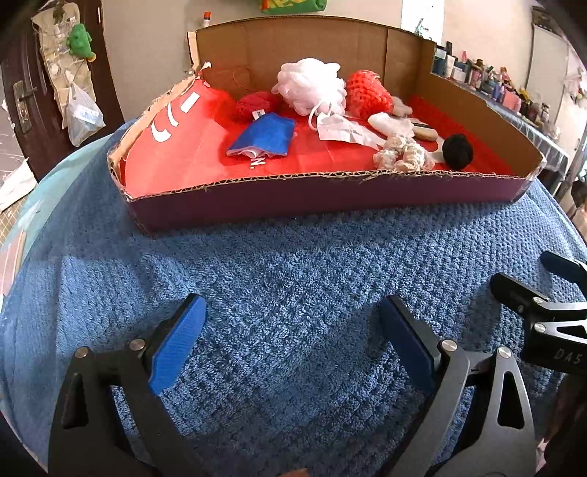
Operator: Say which is nearer to the lens: the blue cloth at x=266, y=140 or the surface at x=319, y=57.
Robot: the blue cloth at x=266, y=140
Operator: Next: depth of the black ball at x=456, y=150 minus depth of the surface at x=198, y=198.
Robot: 59 millimeters
Operator: Find the distance between the blue cloth at x=266, y=140 and the shallow cardboard box at x=322, y=200.
Robot: 92 millimeters
Operator: From this vantage point, how far off is the shallow cardboard box at x=322, y=200?
Robot: 123 millimeters
Operator: The surface at x=167, y=145 closer than the blue towel at x=293, y=301?
Robot: no
Operator: How far into the scene is the surface at x=469, y=249, counting from the camera?
Robot: 123 millimeters
Operator: Roughly how far is the blue towel at x=293, y=301 from the black ball at x=456, y=150 in the actual scene?
Robot: 206 millimeters
